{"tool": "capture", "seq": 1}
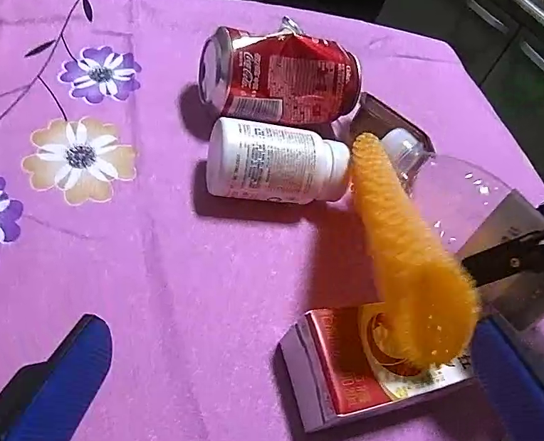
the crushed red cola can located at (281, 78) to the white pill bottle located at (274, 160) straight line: 82 millimeters
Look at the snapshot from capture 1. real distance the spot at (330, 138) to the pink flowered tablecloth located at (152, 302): 200 millimeters
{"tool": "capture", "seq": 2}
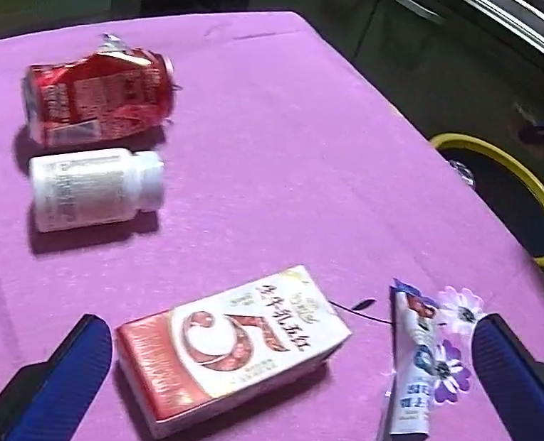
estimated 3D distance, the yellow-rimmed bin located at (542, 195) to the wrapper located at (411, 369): 470 millimeters
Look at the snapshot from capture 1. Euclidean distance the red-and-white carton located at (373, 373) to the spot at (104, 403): 123 millimeters
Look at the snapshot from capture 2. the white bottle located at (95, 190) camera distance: 244 millimeters
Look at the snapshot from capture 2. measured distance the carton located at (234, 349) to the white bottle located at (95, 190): 123 millimeters
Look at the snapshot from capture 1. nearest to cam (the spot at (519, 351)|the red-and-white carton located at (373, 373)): the spot at (519, 351)
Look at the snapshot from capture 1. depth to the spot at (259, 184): 248 millimeters
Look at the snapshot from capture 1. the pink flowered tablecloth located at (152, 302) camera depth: 216 millimeters
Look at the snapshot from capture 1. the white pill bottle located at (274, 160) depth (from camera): 246 millimeters
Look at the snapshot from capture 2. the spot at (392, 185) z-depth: 382 millimeters
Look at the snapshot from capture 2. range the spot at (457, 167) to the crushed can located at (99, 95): 427 millimeters
